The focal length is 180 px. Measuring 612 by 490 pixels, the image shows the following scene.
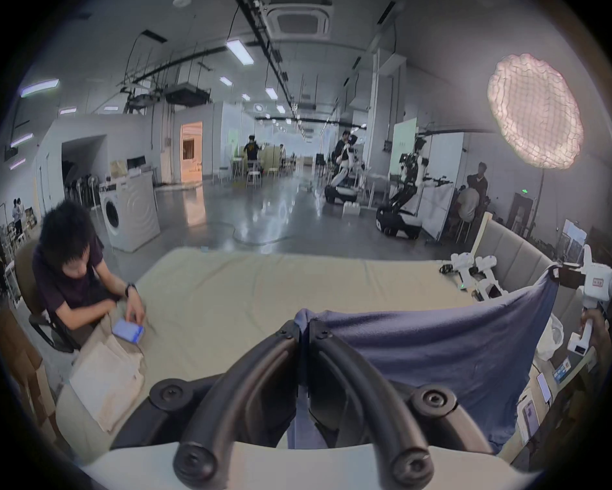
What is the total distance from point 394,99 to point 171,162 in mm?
8052

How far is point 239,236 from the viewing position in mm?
2149

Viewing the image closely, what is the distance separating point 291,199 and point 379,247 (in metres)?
2.441

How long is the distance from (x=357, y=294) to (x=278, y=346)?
0.681 meters

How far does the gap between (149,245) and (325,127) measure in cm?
633.2

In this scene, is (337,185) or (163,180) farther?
(163,180)

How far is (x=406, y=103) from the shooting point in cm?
433.8

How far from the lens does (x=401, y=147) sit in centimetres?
325.0

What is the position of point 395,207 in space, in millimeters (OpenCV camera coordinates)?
(1334, -556, 2485)

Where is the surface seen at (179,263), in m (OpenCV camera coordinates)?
(-0.625, 0.093, 0.771)

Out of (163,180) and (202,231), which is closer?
(202,231)

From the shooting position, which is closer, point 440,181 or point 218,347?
point 218,347

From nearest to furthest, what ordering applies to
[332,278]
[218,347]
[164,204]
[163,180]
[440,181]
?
[218,347] → [332,278] → [440,181] → [164,204] → [163,180]

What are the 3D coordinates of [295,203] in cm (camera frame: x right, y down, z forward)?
(-21.1, -86.0, 372.5)

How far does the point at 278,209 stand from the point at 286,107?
200.33 inches

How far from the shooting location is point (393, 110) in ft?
13.924

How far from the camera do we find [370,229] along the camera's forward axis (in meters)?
2.776

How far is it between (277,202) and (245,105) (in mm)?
4995

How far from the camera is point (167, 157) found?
4.998m

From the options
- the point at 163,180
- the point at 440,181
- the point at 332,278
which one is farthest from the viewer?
the point at 163,180

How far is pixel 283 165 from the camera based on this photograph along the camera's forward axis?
592.6 cm

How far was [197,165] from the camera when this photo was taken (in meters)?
5.678

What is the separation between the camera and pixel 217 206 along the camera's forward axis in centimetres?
322.5
